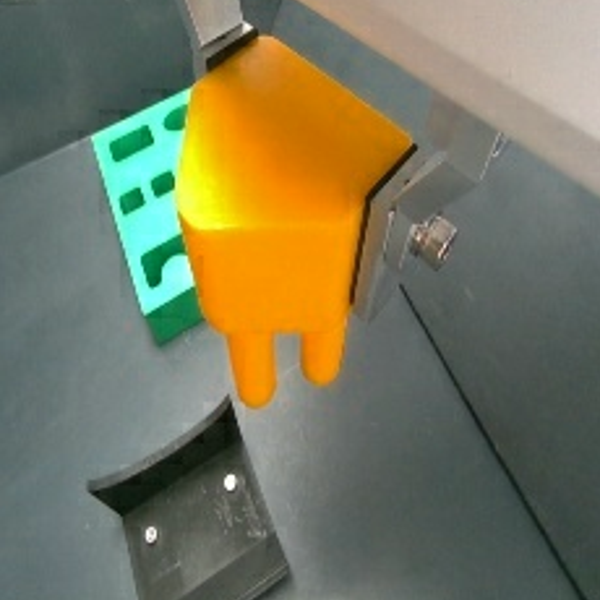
Prompt: Does the gap between the lens and the surface at 82,165 exceed 0.23 m?
Response: yes

Prompt: Which is nearer to the camera, would you say: the surface at 40,241 or the surface at 272,413? Reply in plain English.
Response: Between the surface at 40,241 and the surface at 272,413, the one that comes first in depth is the surface at 272,413.

Prompt: depth from camera for the surface at 541,348
Reply in plain English.
Response: From the look of it, the surface at 541,348 is 0.356 m from the camera.

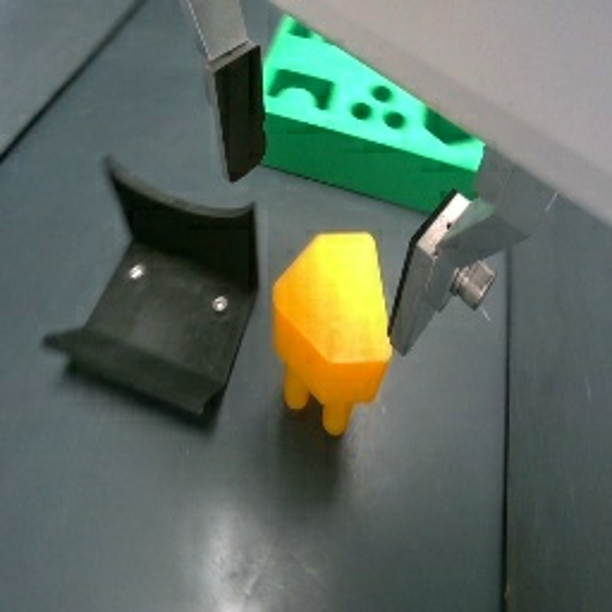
Prompt: Does the gap between the lens and the surface at 92,154 exceed 0.21 m?
Response: yes

Prompt: Which is nearer to the camera, would you say: the surface at 443,488 or the surface at 15,228? Reply in plain English.
Response: Between the surface at 443,488 and the surface at 15,228, the one that comes first in depth is the surface at 443,488.

Prompt: depth from camera for the surface at 72,579
Reply in plain English.
Response: From the look of it, the surface at 72,579 is 0.225 m from the camera.

